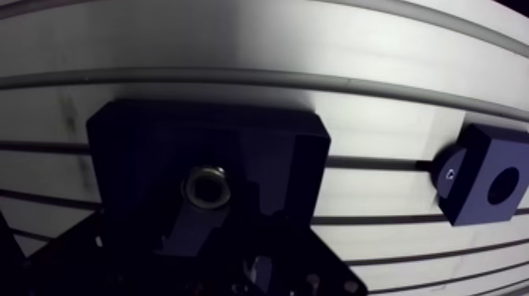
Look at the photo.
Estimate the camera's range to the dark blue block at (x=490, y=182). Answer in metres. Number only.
0.170

